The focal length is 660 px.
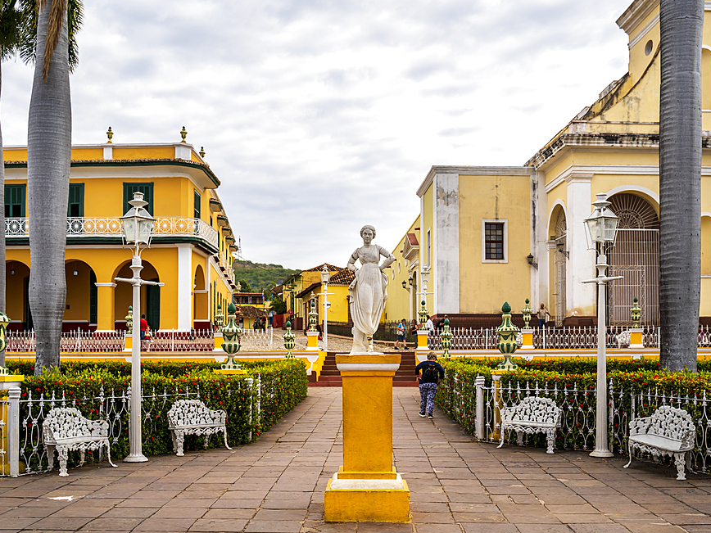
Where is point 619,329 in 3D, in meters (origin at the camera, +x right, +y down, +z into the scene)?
(9.05, 2.16, 22.32)

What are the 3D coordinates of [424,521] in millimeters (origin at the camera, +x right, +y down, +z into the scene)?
(593, 2185, 5615)

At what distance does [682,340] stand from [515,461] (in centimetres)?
324

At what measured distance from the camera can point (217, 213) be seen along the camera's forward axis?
1476 inches

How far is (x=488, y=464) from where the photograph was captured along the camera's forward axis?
8119 mm

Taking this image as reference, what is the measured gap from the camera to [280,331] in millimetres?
47803

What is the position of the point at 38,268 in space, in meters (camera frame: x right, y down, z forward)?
(-5.05, 0.04, 10.62)

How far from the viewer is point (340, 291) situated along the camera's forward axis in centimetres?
4898

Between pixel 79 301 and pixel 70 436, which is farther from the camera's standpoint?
pixel 79 301

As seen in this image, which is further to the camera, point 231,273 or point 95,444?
point 231,273

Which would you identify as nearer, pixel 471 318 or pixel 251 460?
pixel 251 460

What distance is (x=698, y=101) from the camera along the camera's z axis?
9840 mm

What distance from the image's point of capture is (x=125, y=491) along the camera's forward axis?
672cm

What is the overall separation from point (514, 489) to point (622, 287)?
18.6 meters

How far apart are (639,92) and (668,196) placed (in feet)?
51.2

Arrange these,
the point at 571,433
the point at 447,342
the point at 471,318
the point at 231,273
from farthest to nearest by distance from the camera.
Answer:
1. the point at 231,273
2. the point at 471,318
3. the point at 447,342
4. the point at 571,433

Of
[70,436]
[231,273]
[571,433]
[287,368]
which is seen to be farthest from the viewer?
[231,273]

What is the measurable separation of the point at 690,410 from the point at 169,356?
613 inches

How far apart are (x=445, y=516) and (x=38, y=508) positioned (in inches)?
145

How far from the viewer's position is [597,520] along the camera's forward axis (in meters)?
5.63

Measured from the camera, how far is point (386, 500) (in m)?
5.60

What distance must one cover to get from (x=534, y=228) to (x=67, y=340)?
1732cm

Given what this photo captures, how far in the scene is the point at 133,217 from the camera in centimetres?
883
